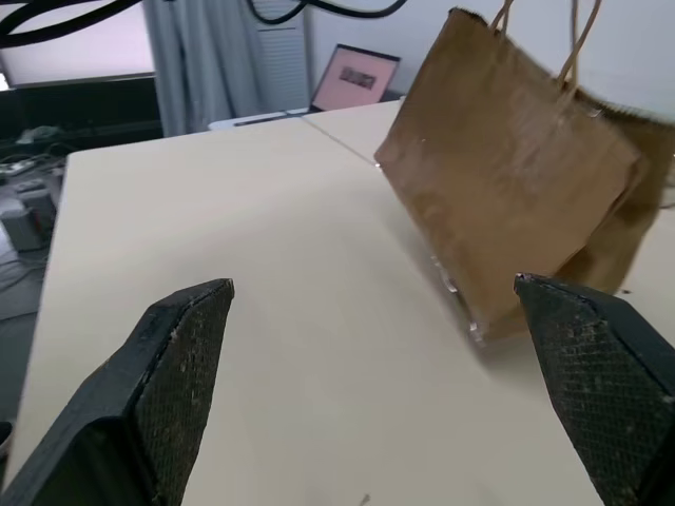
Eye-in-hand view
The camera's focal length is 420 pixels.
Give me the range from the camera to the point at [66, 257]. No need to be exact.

around 39 cm

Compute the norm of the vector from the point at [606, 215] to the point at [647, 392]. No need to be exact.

around 17 cm

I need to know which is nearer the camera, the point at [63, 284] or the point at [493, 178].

the point at [493, 178]

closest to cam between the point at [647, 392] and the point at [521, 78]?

the point at [647, 392]

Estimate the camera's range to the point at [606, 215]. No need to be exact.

around 20 cm

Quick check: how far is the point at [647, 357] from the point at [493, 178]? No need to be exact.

around 22 cm

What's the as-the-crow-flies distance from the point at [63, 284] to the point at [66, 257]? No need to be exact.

around 4 cm

